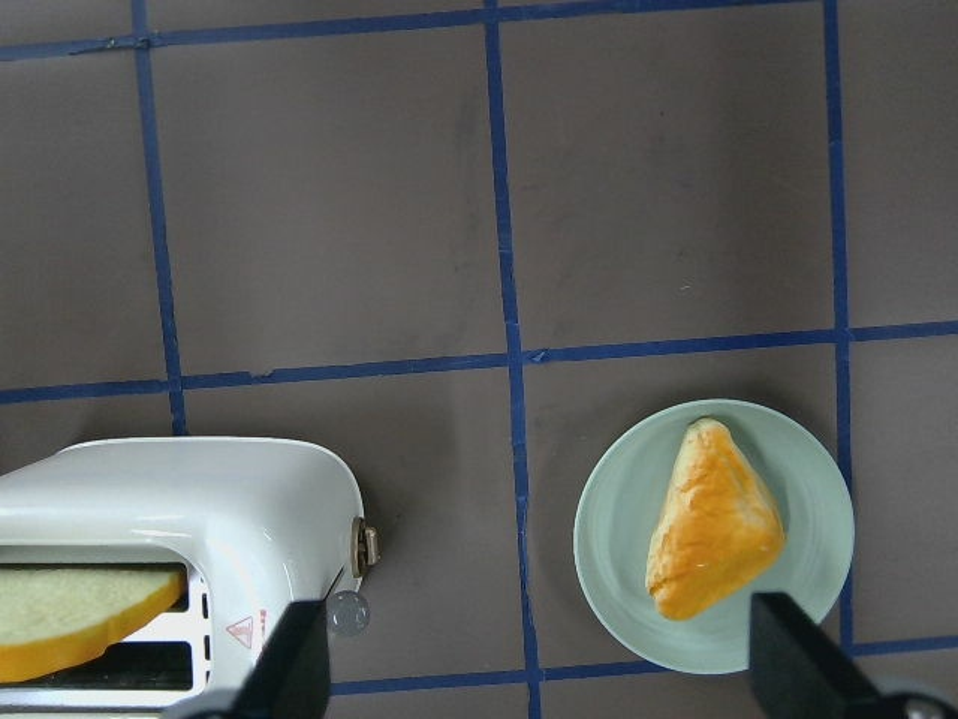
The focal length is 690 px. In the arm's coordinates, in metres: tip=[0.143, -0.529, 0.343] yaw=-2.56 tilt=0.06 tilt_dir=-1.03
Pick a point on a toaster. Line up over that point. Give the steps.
Toaster: pixel (258, 520)
Where the gripper would land: (499, 425)
Offset right in the image: about -0.129 m
Offset up in the image: about -0.028 m
Image right, in the arm's axes = (cos(yaw), sin(yaw)) = (cos(-2.56), sin(-2.56)) = (-0.836, -0.549)
Image up, in the arm's axes = (-sin(yaw), cos(yaw)) = (0.549, -0.836)
Move = offset right * image right + offset up * image up = -0.129 * (-0.836, -0.549) + (-0.028) * (0.549, -0.836) = (0.092, 0.094) m
Goal = tip + move = (0.143, -0.529) + (0.092, 0.094) = (0.235, -0.435) m
Distance to move = sqrt(0.092^2 + 0.094^2) = 0.132 m
Already lined up (within 0.02 m)? 0.132 >= 0.02, so no
